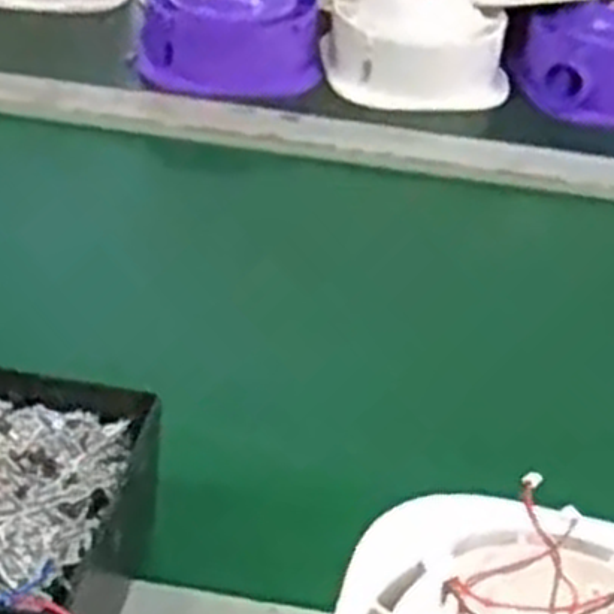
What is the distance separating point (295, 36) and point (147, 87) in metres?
0.12

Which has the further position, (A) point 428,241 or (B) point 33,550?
(A) point 428,241

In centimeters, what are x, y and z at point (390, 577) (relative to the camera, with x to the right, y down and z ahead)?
(2.7, 8.8, 37.5)

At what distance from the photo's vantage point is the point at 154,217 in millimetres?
1050

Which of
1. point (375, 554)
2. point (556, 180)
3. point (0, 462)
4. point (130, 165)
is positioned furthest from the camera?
point (130, 165)

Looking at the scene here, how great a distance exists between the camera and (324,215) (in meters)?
1.09

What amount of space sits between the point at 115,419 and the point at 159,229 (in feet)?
1.93

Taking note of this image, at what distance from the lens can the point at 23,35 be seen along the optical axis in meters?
0.97

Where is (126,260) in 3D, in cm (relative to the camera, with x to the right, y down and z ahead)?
(-16.2, -4.1, 104.9)

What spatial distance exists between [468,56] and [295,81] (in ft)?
0.43

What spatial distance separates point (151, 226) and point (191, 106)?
22.7 centimetres

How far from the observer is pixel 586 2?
2.901 feet

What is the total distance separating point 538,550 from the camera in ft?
1.27

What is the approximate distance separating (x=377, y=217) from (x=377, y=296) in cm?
8.2

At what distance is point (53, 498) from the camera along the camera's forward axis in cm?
43.1

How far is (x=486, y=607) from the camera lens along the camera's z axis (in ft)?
1.24

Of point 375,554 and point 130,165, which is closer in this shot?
point 375,554

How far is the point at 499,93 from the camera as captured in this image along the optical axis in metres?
0.89

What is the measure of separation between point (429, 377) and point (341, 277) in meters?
0.15

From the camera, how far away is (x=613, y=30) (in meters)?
0.87

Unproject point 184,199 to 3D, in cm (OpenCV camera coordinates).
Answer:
(-10.9, -9.6, 105.1)

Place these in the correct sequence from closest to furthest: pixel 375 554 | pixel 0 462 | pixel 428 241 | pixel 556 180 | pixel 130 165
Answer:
pixel 375 554 < pixel 0 462 < pixel 556 180 < pixel 130 165 < pixel 428 241

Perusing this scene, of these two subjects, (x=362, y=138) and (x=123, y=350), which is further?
(x=123, y=350)
